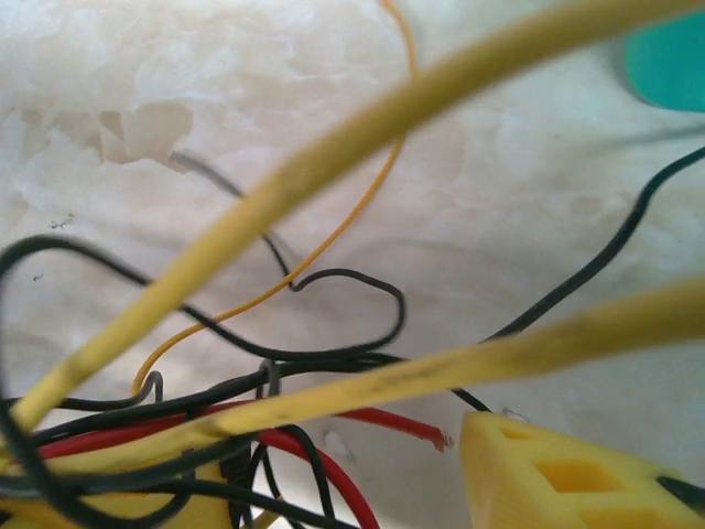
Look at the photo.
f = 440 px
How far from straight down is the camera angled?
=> 16 degrees
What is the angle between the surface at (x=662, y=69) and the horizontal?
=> 84 degrees
